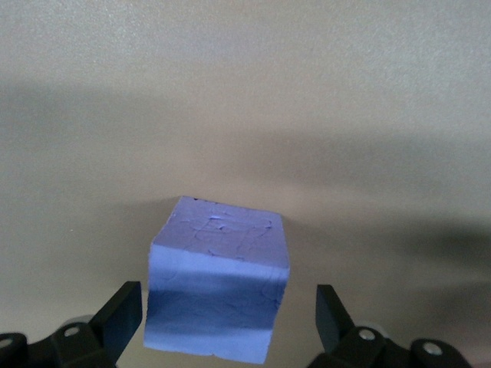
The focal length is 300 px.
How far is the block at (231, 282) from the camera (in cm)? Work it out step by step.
True size ≈ 6.0 cm
Edges: (148, 269), (283, 290)
Size in pixels = √((283 - 148)² + (290 - 269)²) = 137 px
Distance = focal length × true size / size in pixels = 300 × 6.0 / 137 = 13.1 cm
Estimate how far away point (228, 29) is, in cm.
15.1
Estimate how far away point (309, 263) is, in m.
0.196
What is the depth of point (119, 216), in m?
0.185
